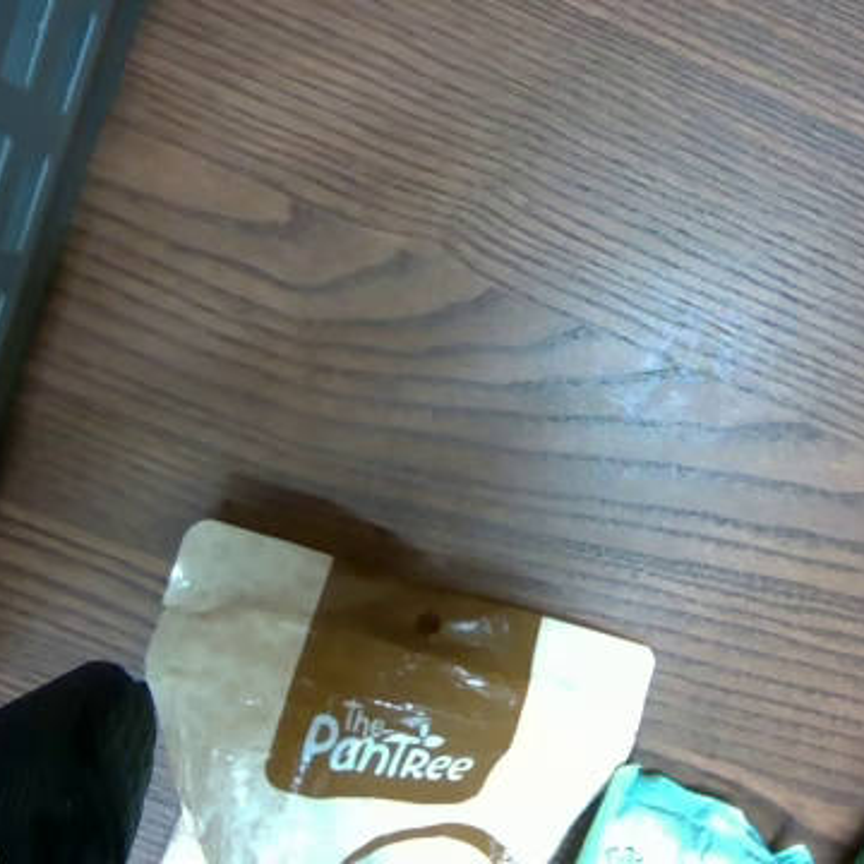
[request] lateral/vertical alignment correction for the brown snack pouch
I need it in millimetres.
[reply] Left: 32 millimetres, down: 103 millimetres.
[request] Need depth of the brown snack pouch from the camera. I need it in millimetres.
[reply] 227 millimetres.
